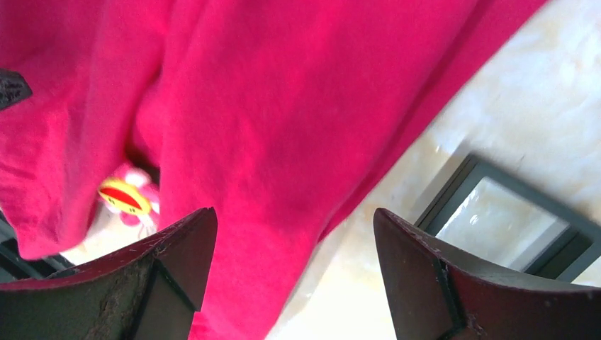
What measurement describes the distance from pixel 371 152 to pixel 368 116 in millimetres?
19

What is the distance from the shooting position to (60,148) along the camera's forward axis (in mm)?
221

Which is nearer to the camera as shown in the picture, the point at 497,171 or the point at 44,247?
the point at 497,171

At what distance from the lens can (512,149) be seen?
15.5cm

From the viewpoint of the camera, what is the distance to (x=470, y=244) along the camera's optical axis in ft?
0.568

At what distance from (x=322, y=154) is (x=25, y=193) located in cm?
25.6

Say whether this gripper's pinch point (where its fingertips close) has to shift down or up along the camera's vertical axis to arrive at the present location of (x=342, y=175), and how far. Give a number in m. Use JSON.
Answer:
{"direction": "up", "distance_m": 0.019}

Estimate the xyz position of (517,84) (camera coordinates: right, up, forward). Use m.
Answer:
(0.105, 0.043, 0.147)

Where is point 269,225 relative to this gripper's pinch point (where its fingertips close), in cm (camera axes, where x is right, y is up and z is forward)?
(-1.4, -1.0, 2.9)

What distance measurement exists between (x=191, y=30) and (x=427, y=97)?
125mm

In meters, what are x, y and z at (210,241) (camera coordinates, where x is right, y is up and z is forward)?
(-0.041, -0.031, 0.139)

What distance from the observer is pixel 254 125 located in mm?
161

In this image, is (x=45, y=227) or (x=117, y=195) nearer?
(x=117, y=195)

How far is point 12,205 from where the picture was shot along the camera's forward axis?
0.254 m

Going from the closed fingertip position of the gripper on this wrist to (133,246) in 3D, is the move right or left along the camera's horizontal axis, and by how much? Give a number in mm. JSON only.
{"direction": "left", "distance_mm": 48}

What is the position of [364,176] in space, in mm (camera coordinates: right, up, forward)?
(34, -2, 166)

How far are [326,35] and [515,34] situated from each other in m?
0.089

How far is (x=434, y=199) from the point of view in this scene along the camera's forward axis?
0.565 feet

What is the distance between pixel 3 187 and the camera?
0.797ft

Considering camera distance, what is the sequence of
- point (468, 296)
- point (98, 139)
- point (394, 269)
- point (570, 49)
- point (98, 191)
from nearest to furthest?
1. point (468, 296)
2. point (394, 269)
3. point (570, 49)
4. point (98, 139)
5. point (98, 191)

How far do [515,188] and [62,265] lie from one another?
1.280ft

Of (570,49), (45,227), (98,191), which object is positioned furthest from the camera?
(45,227)

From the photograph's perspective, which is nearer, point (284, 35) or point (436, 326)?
point (436, 326)

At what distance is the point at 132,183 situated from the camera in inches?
7.87

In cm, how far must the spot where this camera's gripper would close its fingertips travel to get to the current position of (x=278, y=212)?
2.7

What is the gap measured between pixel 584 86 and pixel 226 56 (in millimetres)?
169

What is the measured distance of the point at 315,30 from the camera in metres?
0.143
